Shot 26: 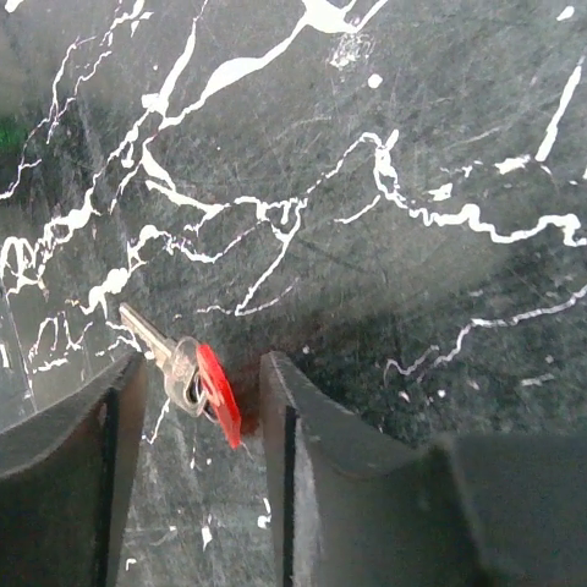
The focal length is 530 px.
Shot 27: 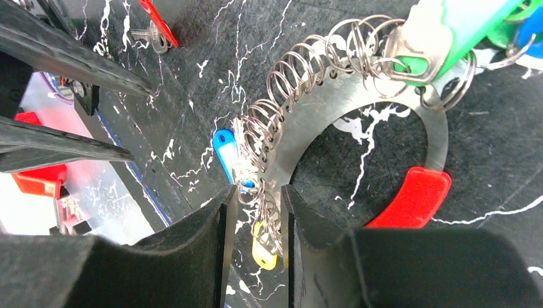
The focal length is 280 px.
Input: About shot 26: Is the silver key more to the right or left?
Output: Left.
